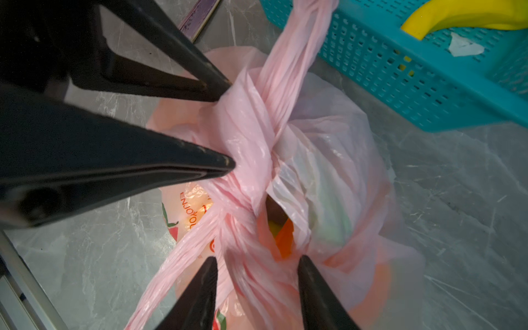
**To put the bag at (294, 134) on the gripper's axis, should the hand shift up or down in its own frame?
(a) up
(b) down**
a

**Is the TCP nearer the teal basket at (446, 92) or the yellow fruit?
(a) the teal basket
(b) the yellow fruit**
a

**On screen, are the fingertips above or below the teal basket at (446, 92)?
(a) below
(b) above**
a

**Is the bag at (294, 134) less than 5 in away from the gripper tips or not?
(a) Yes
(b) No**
a

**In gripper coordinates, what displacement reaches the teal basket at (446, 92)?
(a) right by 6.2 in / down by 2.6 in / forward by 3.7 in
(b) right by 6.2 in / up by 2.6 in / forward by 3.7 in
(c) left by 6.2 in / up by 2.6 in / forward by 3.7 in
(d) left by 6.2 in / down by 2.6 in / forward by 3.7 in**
b

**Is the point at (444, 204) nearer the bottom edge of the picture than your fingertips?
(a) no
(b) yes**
a

